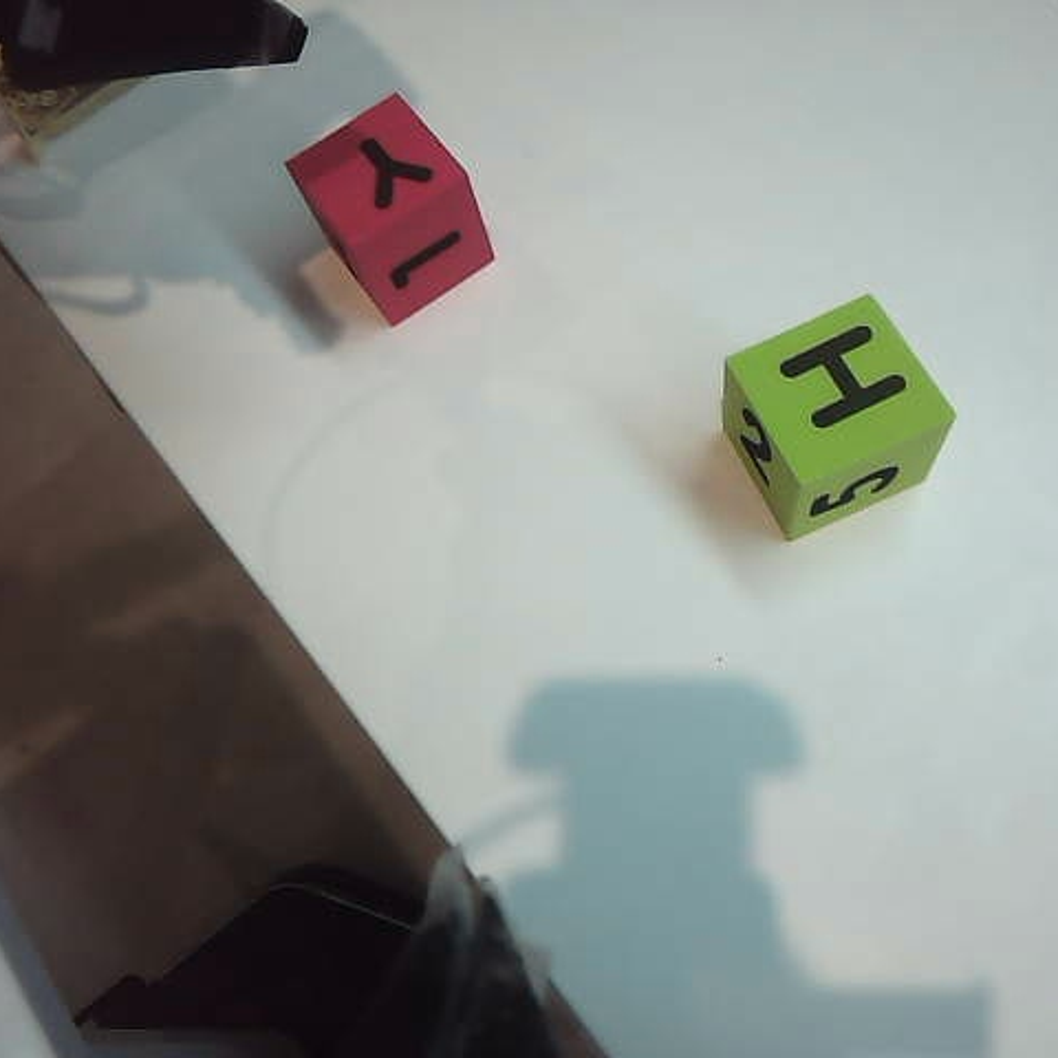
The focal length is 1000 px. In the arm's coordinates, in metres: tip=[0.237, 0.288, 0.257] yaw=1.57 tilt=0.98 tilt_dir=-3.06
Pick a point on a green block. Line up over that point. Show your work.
Green block: at (838, 419)
Spot straight below the gripper: (628, 960)
Gap right in the picture ≈ 0.069 m
Gap up in the picture ≈ 0.151 m
Picture right, in the arm's axes = (cos(yaw), sin(yaw)) = (cos(1.57), sin(1.57)) = (0.001, 1.000)
Picture up, in the arm's axes = (-sin(yaw), cos(yaw)) = (-1.000, 0.001)
Move = gap right × picture right + gap up × picture up = 0.069 × (0.001, 1.000) + 0.151 × (-1.000, 0.001) = (-0.151, 0.069) m
Target = tip + move = (0.237, 0.288) + (-0.151, 0.069) = (0.086, 0.357) m
Length of the move = √((-0.151)² + 0.069²) = 0.166 m
Lined up before moving (within 0.02 m)? 0.166 ≥ 0.02, so no
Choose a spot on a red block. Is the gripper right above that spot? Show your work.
Red block: at (386, 192)
Spot straight below the gripper: (628, 960)
Gap right in the picture ≈ -0.080 m
Gap up in the picture ≈ 0.250 m
Picture right, in the arm's axes = (cos(yaw), sin(yaw)) = (cos(1.57), sin(1.57)) = (0.001, 1.000)
Picture up, in the arm's axes = (-sin(yaw), cos(yaw)) = (-1.000, 0.001)
Move = gap right × picture right + gap up × picture up = -0.080 × (0.001, 1.000) + 0.250 × (-1.000, 0.001) = (-0.250, -0.080) m
Target = tip + move = (0.237, 0.288) + (-0.250, -0.080) = (-0.013, 0.208) m
Length of the move = √((-0.250)² + (-0.080)²) = 0.262 m
Lined up (within 0.02 m)? 0.262 ≥ 0.02, so no
